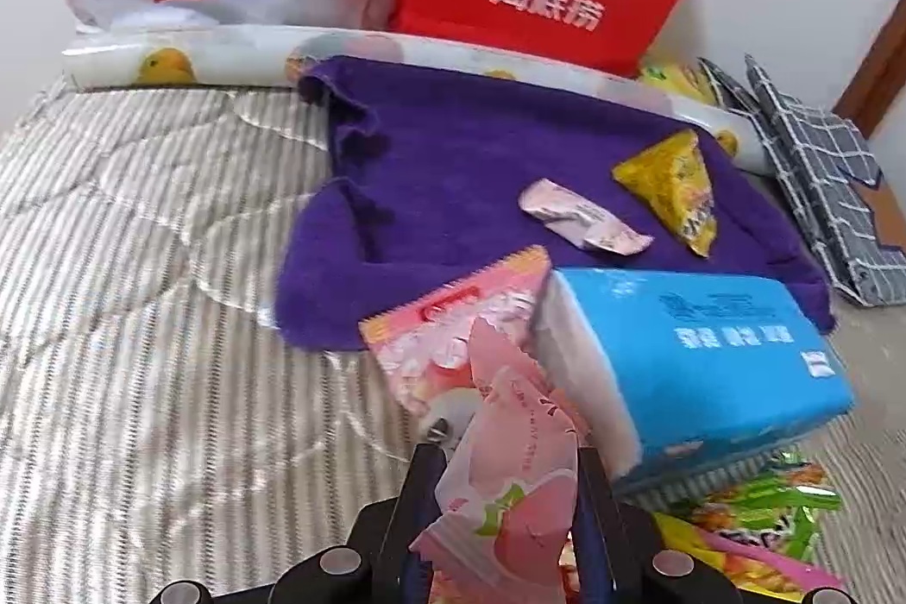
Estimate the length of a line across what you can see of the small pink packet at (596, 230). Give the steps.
Actual span ≈ 7.8 cm
Endpoints: (524, 190), (637, 253)
Apparent span = √((637 - 524)² + (253 - 190)²) = 129 px
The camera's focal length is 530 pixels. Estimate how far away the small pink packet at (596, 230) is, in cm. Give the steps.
Distance from the camera = focal length · actual span / apparent span = 530 · 7.8 / 129 = 32.0 cm
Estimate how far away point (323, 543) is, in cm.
16.7
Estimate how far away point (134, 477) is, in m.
0.15
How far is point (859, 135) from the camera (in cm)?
58.9
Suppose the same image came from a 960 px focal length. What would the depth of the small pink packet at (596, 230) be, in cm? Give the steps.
Distance from the camera = focal length · actual span / apparent span = 960 · 7.8 / 129 = 58.0 cm
